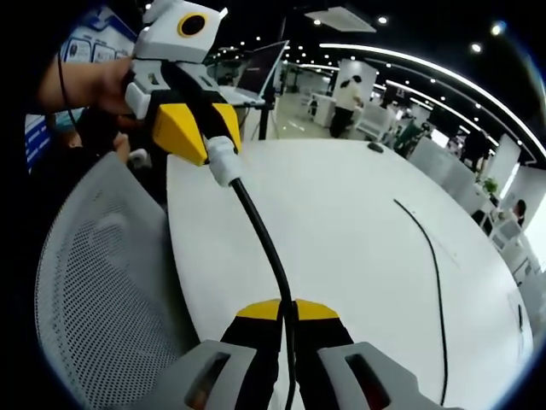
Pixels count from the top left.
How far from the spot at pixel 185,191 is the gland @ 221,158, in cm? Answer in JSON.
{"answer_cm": 30.5}
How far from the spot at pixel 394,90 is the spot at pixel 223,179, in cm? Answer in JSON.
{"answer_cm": 409.5}
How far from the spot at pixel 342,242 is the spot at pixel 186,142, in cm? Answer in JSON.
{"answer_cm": 30.0}
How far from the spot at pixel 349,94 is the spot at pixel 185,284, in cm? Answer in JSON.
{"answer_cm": 383.3}
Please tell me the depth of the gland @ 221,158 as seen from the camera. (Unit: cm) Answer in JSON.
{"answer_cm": 9.9}
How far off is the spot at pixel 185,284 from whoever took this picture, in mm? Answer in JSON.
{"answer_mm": 210}
